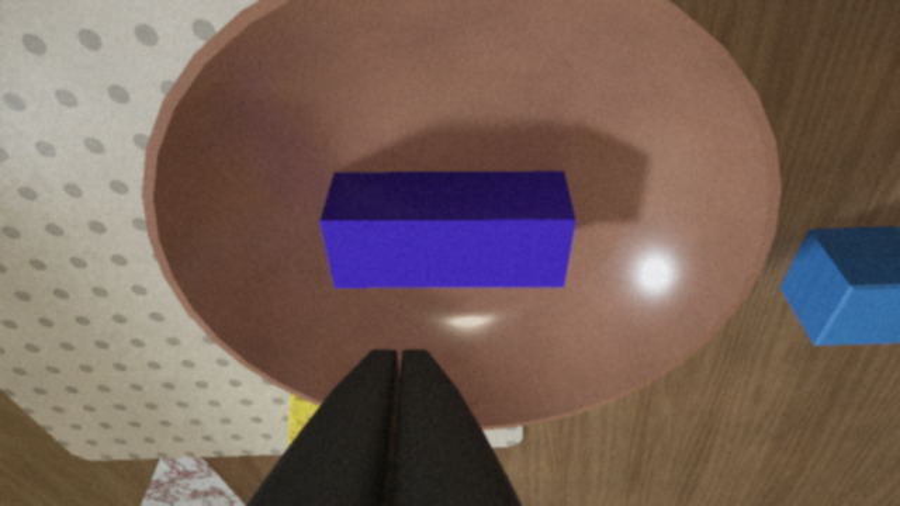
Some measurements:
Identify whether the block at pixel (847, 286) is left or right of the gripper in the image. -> right
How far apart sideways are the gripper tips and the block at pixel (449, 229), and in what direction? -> 9 mm to the right
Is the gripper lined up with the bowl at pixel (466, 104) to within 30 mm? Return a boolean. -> true
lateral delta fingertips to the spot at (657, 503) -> 152 mm to the right
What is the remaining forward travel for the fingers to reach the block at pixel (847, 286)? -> approximately 69 mm
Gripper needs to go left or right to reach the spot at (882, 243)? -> right
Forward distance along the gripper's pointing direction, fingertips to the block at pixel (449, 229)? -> approximately 68 mm
